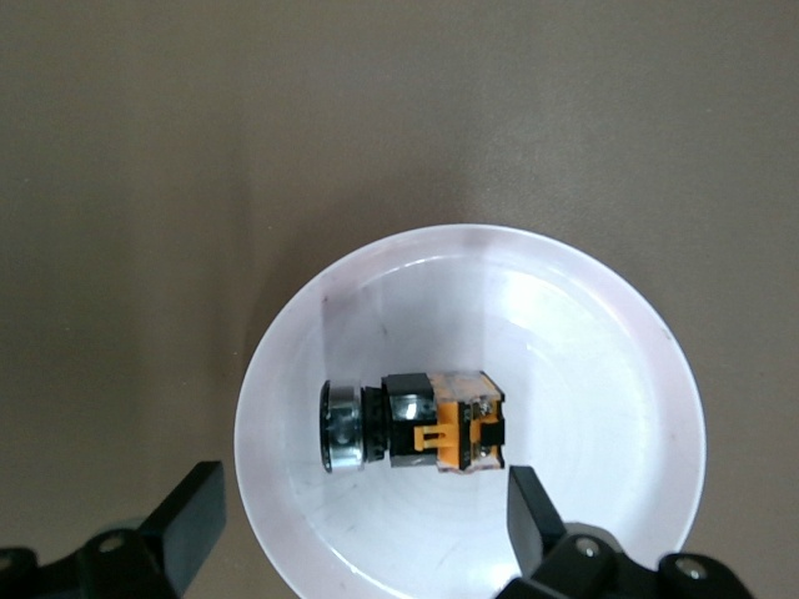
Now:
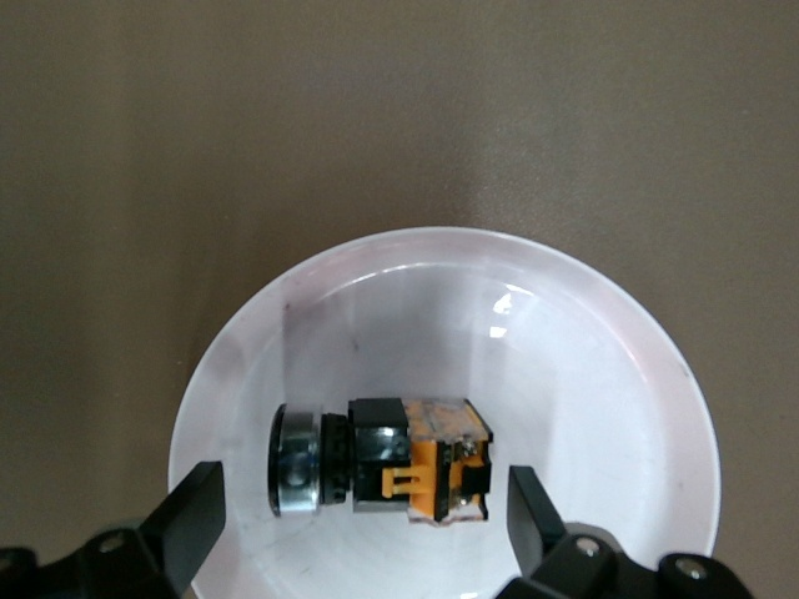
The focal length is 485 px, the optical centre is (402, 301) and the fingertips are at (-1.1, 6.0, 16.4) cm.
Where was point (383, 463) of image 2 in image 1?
[414, 422]
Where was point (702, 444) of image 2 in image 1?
[688, 400]
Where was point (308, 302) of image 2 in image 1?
[343, 295]
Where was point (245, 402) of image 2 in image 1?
[294, 381]
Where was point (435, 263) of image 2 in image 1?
[448, 256]
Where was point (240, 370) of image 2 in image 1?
[288, 355]
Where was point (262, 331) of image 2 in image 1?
[306, 321]
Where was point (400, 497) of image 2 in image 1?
[429, 450]
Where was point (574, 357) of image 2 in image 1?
[574, 330]
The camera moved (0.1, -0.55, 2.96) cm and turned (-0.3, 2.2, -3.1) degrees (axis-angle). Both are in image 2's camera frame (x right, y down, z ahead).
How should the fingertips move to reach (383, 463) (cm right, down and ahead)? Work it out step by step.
Same point in image 1: (414, 422)
Lens distortion: small
With the camera's turn undone = (414, 422) rotated by (0.3, -2.2, 3.1) degrees = (389, 419)
Disparity in y = 419 − 463 = -44 px
Pixels from centre = 419 − 301 = 118 px
Depth = (focal length × move down − pixels from centre × move ahead) / disparity = (485 × (-0.55) − 118 × 2.96) / (-44) = (-266.75 − 349.28) / (-44) = -616.03 / (-44) = 14.0 cm
Right of the camera = (x − centre x) × depth / focal length = (383 − 402) × 14.0 / 485 = -0.5 cm
Down from the camera = (y − centre y) × depth / focal length = (463 − 301) × 14.0 / 485 = 4.7 cm
From the fingertips = (right, down, depth) − fingertips = (-0.5, 4.7, 14.0) − (-1.1, 6.0, 16.4) = (0.6, -1.3, -2.4) cm
If I closed now, would that point be between the fingertips? maybe
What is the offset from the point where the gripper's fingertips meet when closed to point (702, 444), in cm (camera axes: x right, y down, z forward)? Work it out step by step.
Same point in image 1: (688, 400)
Lens distortion: small
With the camera's turn undone = (688, 400) rotated by (0.3, -2.2, 3.1) degrees = (658, 410)
Disparity in x = 658 − 702 = -44 px
Pixels from centre = 658 − 402 = 256 px
Depth = (focal length × move right − pixels from centre × move ahead) / disparity = (485 × 0.1 − 256 × 2.96) / (-44) = (48.5 − 757.76) / (-44) = -709.26 / (-44) = 16.1 cm
Right of the camera ≈ 10.1 cm
Down from the camera ≈ 4.8 cm
From the fingertips = (right, down, depth) − fingertips = (10.1, 4.8, 16.1) − (-1.1, 6.0, 16.4) = (11.2, -1.2, -0.3) cm
If I closed now, would that point be between the fingertips? no
